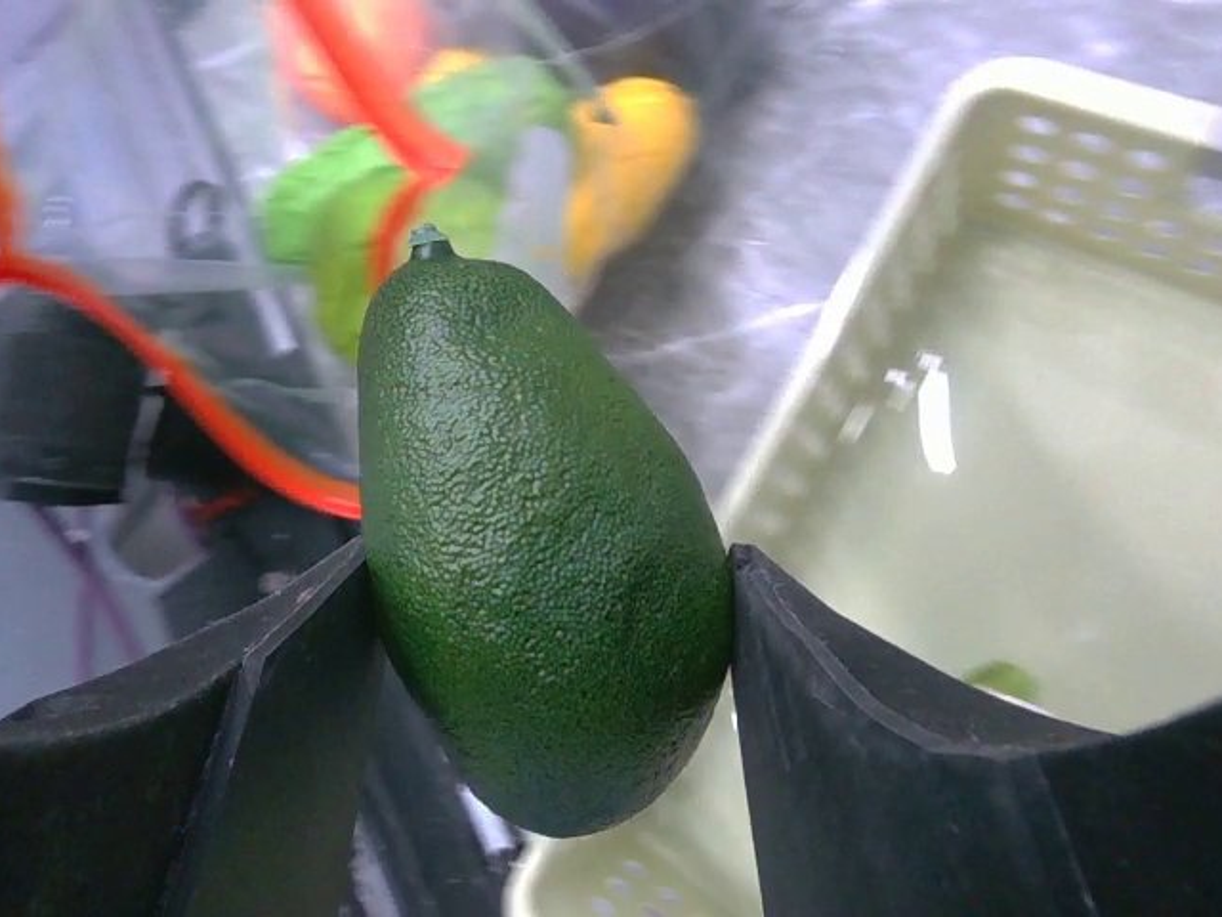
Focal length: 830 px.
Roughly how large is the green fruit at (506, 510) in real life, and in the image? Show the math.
True span ≈ 8.7 cm
Opposite edges: (372, 303), (677, 774)
Span in pixels = √((677 - 372)² + (774 - 303)²) = 561 px
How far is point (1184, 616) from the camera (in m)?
0.265
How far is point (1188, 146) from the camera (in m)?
0.210
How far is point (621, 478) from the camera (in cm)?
11.8
